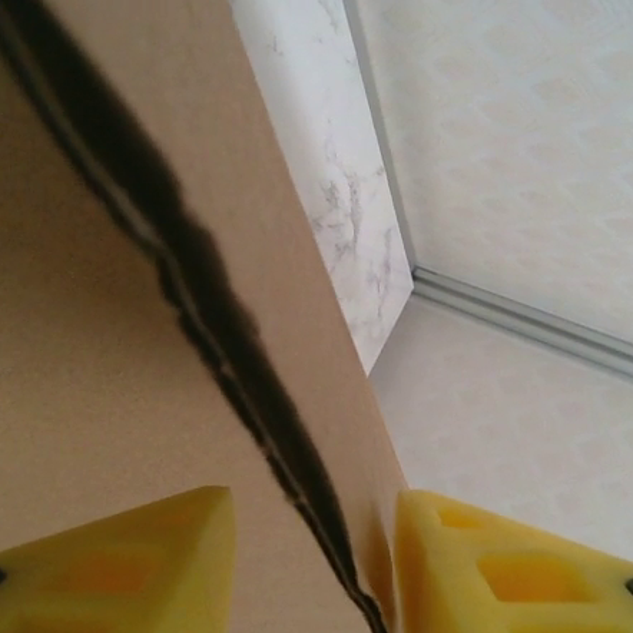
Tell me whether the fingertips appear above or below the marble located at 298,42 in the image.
below
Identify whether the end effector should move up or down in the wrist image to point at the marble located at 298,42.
up
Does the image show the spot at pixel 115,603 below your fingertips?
yes
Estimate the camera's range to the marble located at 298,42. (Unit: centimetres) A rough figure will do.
31
